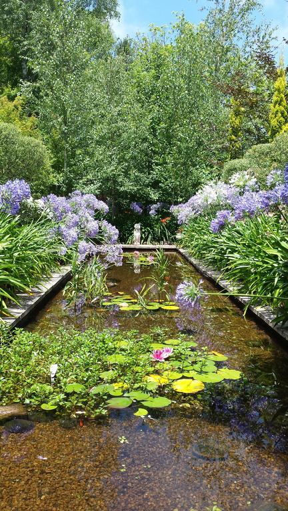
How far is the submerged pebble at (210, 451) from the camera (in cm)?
275.0
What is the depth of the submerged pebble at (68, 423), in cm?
304.3
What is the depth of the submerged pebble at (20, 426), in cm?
298.0
